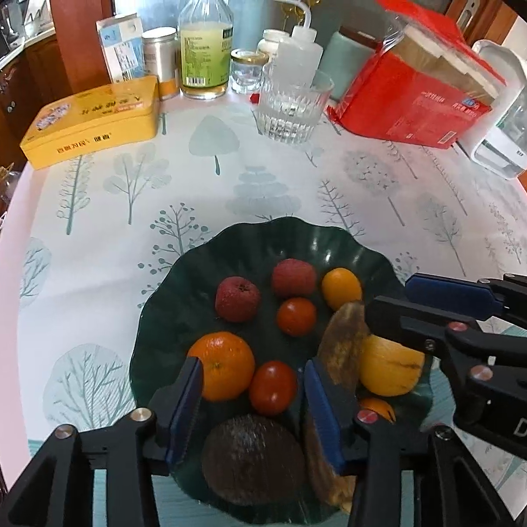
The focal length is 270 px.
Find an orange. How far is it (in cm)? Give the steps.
Pixel: (226, 356)
Edges: (212, 333), (235, 397)
Apparent size = √((235 - 212)² + (397 - 333)²) = 68 px
Physical size ≈ 4.5 cm
Depth = focal length · physical size / apparent size = 270 · 4.5 / 68 = 17.9 cm
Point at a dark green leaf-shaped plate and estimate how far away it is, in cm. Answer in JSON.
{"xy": [177, 314], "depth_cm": 19.0}
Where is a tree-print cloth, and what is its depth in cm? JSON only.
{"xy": [117, 214], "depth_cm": 23.2}
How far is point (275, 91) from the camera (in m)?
0.234
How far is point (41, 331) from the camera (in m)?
0.187
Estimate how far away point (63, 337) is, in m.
0.189
